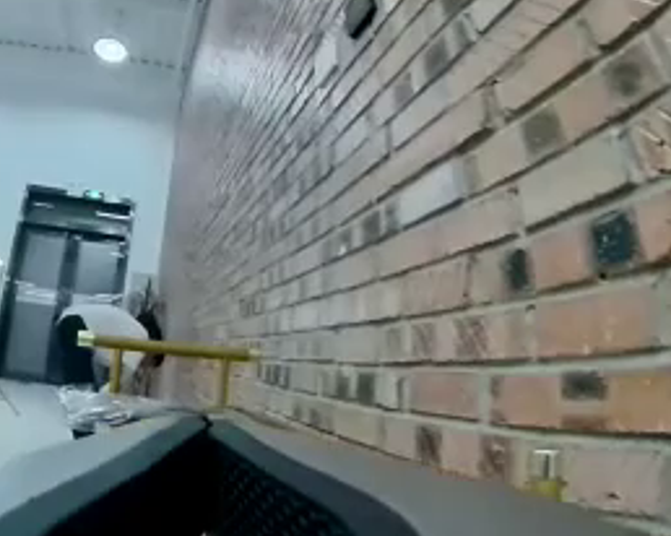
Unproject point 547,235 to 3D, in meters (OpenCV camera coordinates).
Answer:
(0.197, -0.027, 0.365)

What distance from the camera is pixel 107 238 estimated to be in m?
4.902

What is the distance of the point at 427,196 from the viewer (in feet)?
1.696

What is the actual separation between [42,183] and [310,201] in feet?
17.928

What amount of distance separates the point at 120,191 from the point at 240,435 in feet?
19.302

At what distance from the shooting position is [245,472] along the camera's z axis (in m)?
0.090

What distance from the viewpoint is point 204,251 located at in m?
1.976

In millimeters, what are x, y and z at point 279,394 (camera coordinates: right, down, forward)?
(-115, 281, 859)

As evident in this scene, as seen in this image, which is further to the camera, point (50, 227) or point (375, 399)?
point (50, 227)

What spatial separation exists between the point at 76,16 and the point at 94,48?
2.064 feet

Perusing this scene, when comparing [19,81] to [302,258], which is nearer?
[302,258]

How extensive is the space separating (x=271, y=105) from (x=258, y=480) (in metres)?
1.215

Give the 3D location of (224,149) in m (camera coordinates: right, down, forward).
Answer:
(-0.511, -0.567, 1.767)

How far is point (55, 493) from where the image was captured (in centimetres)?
5.9

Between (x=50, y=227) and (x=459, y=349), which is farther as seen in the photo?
(x=50, y=227)

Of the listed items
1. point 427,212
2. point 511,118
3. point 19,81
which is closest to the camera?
point 511,118

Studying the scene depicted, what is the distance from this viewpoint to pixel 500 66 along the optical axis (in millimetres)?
411

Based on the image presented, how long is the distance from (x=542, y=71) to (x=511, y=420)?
1.090 ft

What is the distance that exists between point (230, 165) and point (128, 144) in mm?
4643

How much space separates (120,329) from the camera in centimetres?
201.1

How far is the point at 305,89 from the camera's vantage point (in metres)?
0.909

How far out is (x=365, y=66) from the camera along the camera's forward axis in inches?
26.35

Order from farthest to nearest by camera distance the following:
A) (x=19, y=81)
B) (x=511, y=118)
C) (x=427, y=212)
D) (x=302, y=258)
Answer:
(x=19, y=81)
(x=302, y=258)
(x=427, y=212)
(x=511, y=118)
